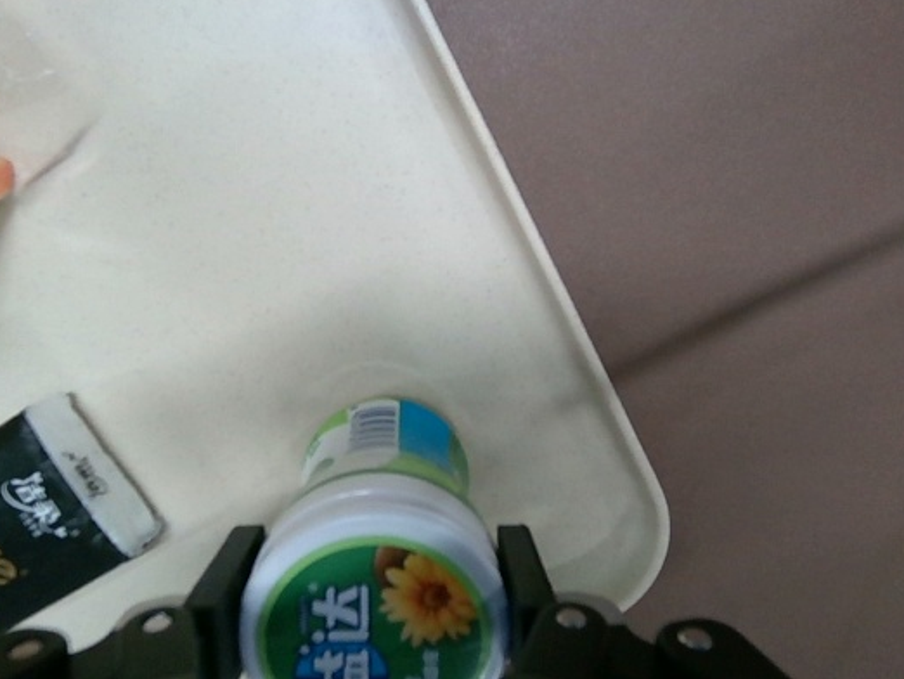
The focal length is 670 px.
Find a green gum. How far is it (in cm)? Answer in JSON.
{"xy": [376, 605], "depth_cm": 12.7}
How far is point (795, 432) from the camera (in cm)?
20.8
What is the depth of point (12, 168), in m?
0.199
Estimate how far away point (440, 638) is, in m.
0.128
